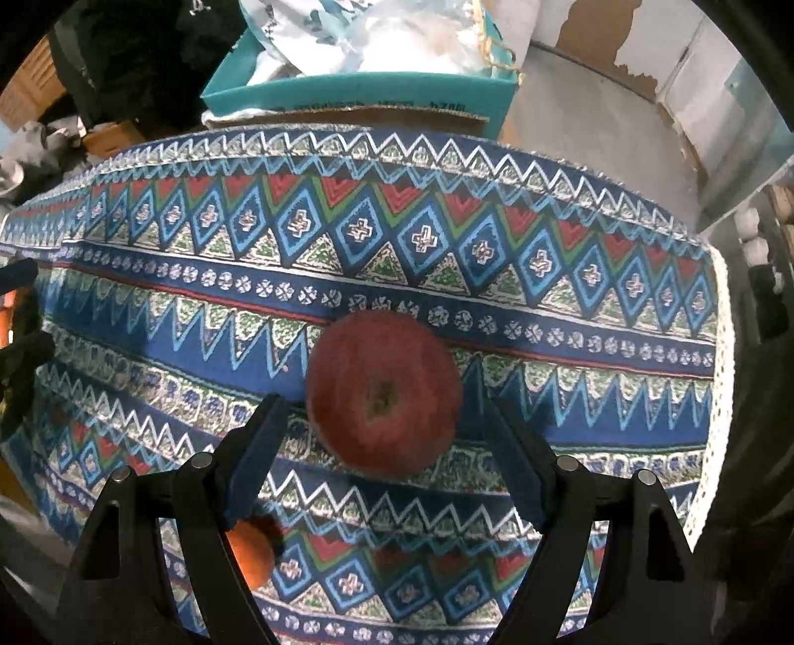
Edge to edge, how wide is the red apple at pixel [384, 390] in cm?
Just about 5.9 cm.
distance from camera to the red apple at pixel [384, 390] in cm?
Approximately 10.5 cm.
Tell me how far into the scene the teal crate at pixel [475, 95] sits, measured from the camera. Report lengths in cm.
Close to 23.9 cm.
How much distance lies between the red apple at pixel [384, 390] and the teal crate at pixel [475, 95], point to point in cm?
About 30.2 cm, straight-line.
